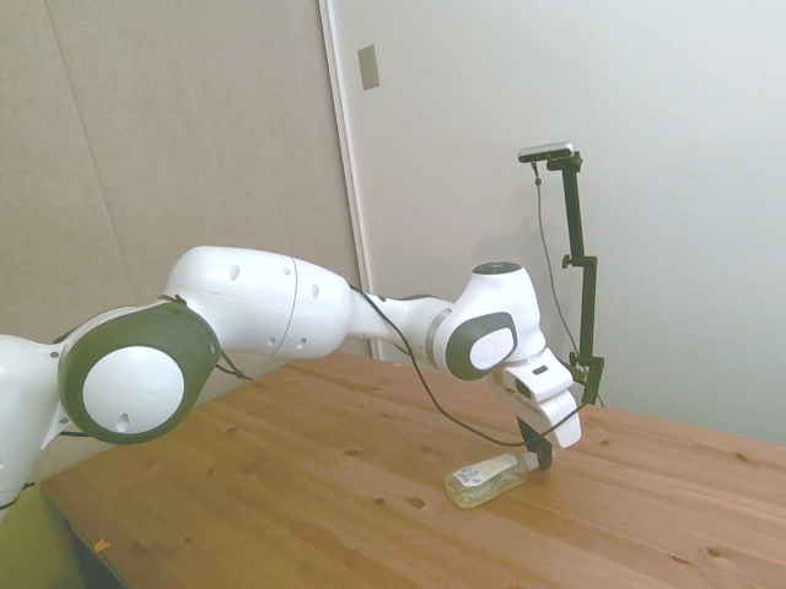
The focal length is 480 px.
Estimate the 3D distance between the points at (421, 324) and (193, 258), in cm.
31.4
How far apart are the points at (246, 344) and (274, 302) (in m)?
0.052
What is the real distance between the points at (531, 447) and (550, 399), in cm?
16.6
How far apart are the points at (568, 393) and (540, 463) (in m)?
0.170
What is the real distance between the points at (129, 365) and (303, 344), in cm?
16.7
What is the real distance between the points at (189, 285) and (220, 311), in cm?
3.6
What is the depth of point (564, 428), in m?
0.637
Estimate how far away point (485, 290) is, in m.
0.628
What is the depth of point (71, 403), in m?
0.351
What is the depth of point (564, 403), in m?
0.638
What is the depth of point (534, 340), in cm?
66.3
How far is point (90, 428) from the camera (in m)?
0.357
